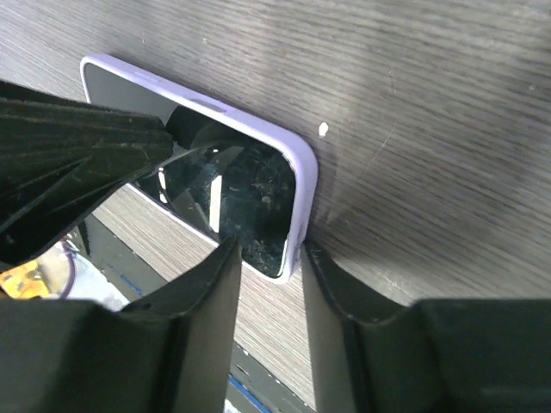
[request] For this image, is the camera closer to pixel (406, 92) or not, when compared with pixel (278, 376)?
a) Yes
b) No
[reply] a)
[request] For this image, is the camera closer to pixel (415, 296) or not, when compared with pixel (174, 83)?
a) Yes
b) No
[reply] a)
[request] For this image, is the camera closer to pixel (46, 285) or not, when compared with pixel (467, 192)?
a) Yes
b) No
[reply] b)
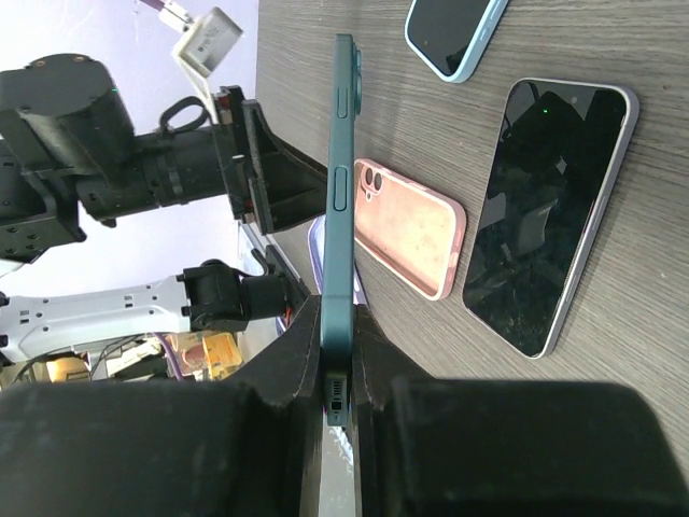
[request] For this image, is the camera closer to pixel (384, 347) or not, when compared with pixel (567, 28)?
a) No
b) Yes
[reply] b)
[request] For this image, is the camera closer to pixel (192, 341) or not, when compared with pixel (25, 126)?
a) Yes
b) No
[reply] b)
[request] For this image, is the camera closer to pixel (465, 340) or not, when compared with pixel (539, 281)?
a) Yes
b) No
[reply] b)
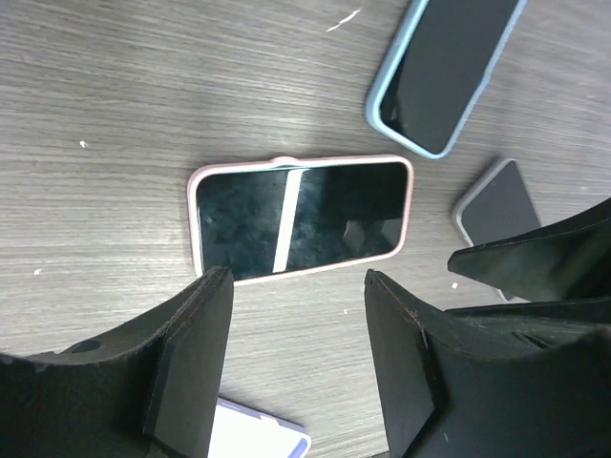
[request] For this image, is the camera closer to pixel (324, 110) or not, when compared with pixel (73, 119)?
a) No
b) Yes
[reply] a)
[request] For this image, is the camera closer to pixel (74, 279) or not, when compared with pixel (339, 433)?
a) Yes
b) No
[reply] a)
